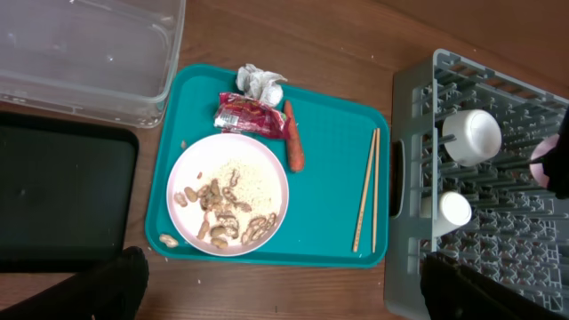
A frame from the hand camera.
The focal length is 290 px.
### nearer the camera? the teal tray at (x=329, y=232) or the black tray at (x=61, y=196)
the black tray

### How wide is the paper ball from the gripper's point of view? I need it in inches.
1.9 inches

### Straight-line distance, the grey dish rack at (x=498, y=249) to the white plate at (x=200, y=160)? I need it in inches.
25.9 inches

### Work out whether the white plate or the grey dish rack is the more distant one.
the grey dish rack

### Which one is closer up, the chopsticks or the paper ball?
the paper ball

